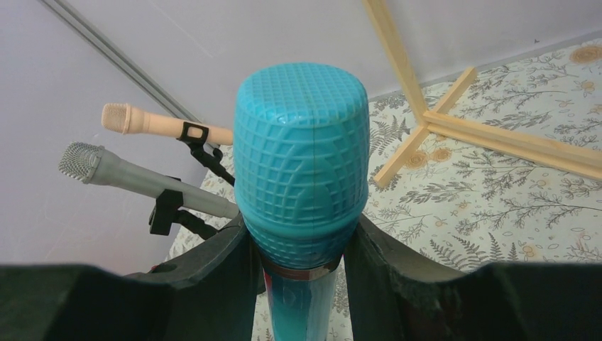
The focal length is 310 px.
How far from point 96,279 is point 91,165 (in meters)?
0.38

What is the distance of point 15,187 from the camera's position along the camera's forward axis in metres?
0.58

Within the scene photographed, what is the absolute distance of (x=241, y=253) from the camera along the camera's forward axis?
4.00 inches

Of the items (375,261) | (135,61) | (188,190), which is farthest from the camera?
(135,61)

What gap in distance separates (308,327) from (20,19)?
84.5cm

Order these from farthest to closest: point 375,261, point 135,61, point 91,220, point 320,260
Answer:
point 135,61
point 91,220
point 320,260
point 375,261

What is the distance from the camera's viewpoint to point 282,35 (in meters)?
0.62

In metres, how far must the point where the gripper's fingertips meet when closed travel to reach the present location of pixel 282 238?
0.05

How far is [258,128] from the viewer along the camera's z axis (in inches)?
3.01

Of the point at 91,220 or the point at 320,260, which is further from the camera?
the point at 91,220

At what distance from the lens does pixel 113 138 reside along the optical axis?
0.74m

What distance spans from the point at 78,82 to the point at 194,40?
28.3cm

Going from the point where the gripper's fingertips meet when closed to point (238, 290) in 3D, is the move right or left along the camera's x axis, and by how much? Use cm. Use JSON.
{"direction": "left", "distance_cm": 2.0}

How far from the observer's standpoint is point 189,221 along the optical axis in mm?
452

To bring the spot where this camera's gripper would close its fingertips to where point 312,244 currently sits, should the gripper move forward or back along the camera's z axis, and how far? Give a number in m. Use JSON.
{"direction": "back", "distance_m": 0.052}

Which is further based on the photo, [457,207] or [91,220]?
[91,220]

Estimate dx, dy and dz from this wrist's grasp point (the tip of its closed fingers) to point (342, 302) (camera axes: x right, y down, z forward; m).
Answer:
(0.057, 0.167, 0.293)

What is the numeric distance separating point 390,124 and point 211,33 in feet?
1.38

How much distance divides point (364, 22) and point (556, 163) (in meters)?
0.38

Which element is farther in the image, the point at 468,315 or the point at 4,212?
the point at 4,212

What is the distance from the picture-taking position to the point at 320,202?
0.09 m

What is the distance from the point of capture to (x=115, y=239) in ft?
2.33

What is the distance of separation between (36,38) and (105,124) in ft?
1.22

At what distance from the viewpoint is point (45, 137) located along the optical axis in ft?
2.05

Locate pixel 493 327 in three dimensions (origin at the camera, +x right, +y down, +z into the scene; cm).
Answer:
(2.3, 1.8, 3.6)

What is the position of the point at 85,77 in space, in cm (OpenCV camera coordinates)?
(-50.5, -22.2, 70.2)

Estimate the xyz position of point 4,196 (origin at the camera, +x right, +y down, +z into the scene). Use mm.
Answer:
(-558, 42, 567)
